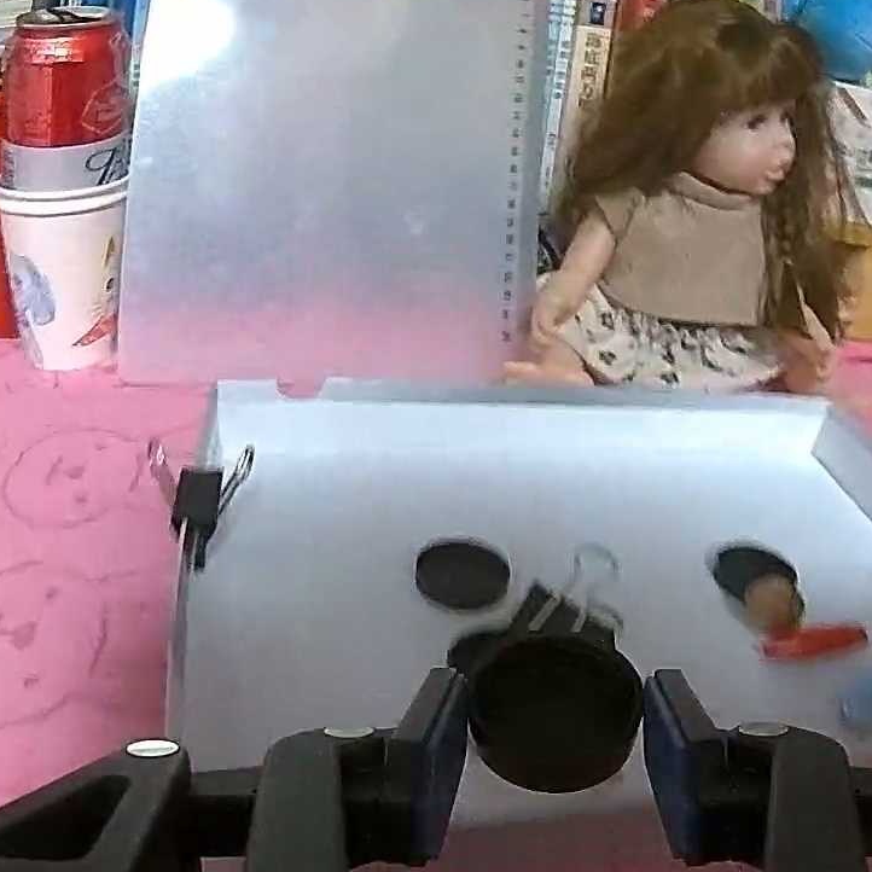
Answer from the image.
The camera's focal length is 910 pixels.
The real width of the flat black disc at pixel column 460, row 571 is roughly 3.3 centimeters.
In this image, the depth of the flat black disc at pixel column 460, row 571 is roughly 31.3 centimeters.
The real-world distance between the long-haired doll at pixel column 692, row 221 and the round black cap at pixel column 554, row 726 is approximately 37.2 centimeters.
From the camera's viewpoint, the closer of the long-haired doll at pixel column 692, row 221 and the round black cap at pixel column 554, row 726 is the round black cap.
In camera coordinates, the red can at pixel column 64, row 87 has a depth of 34.0 centimeters.
